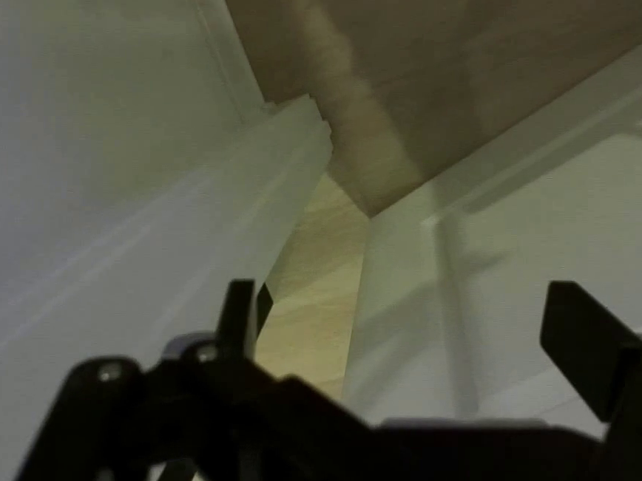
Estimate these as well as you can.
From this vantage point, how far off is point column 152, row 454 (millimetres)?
112 millimetres
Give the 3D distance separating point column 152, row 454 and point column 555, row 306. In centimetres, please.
11.4 centimetres
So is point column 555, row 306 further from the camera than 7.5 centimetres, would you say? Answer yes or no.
yes
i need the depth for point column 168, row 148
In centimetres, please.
73.8 centimetres
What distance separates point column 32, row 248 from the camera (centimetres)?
45.7 centimetres
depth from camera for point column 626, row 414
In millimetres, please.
92 millimetres
